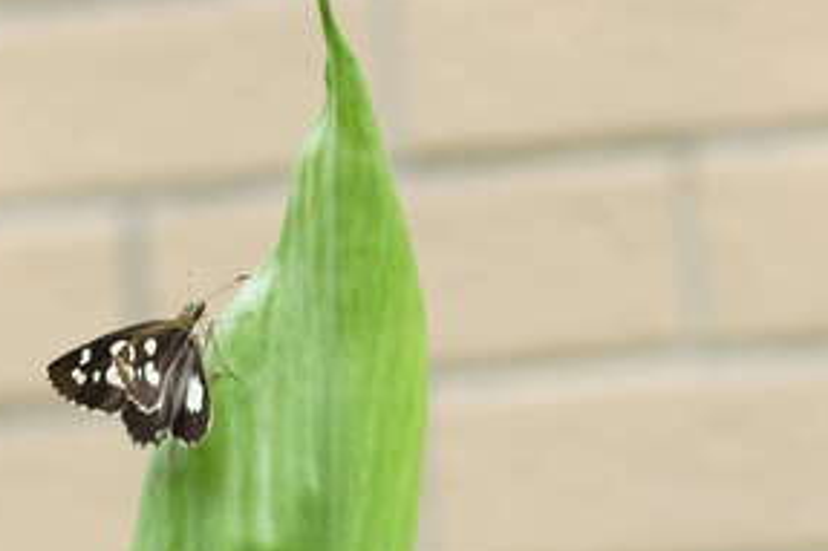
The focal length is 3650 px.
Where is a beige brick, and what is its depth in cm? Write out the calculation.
Pixel: (489, 255)
Edges: (160, 249), (673, 261)
Span in pixels = √((673 − 160)² + (261 − 249)²) = 513 px
Physical span ≈ 17.5 cm
Distance = focal length × physical span / span in pixels = 3650 × 17.5 / 513 = 124.5 cm
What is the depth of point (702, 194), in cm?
123.5
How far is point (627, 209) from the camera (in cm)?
123.9
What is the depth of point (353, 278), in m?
0.663
